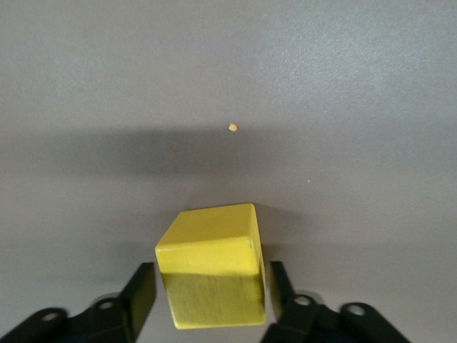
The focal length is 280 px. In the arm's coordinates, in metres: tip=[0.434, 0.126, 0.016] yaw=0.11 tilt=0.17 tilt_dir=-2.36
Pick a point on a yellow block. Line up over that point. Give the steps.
Yellow block: pixel (208, 253)
Where the gripper would land: (212, 273)
Gap right in the picture ≈ 0.006 m
Gap up in the picture ≈ 0.033 m
Picture right, in the arm's axes = (cos(yaw), sin(yaw)) = (cos(0.11), sin(0.11)) = (0.994, 0.110)
Picture up, in the arm's axes = (-sin(yaw), cos(yaw)) = (-0.110, 0.994)
Move = gap right * picture right + gap up * picture up = 0.006 * (0.994, 0.110) + 0.033 * (-0.110, 0.994) = (0.002, 0.033) m
Goal = tip + move = (0.434, 0.126) + (0.002, 0.033) = (0.436, 0.159) m
Length of the move = sqrt(0.002^2 + 0.033^2) = 0.033 m
Lined up to begin with (within 0.02 m)? 0.033 >= 0.02, so no
